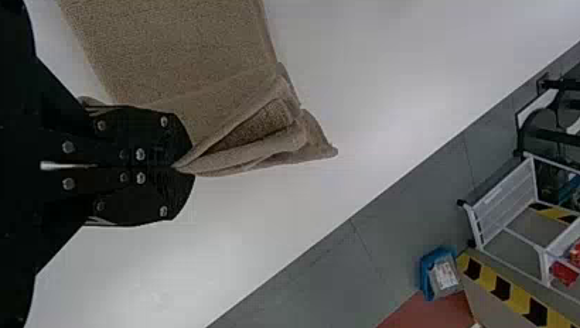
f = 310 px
depth from camera for the surface at 217,238
Roughly is fine.

roughly 0.4 m

What's the z-distance of the surface at 84,289 from the camera? Roughly is fine.

roughly 0.3 m

Along the viewing direction, how far away is the surface at 401,260? Roughly is fine.

roughly 1.8 m

How far back from the lens is the surface at 396,129? Roughly is fine.

roughly 0.4 m

Calculate the distance from the surface at 396,129 to the surface at 505,110. Roughly is fine.

roughly 1.7 m

